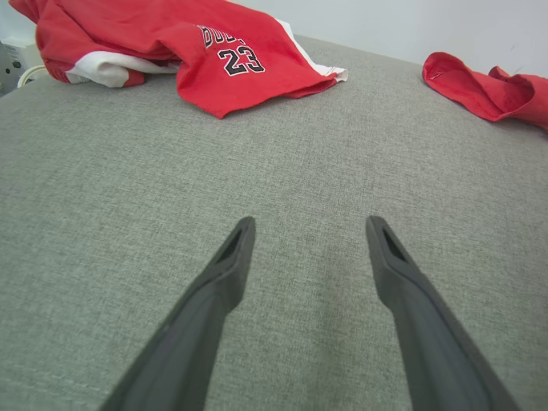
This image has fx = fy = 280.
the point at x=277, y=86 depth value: 0.224 m
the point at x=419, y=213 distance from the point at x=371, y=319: 0.074 m
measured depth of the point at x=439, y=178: 0.178 m
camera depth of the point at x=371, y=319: 0.127 m
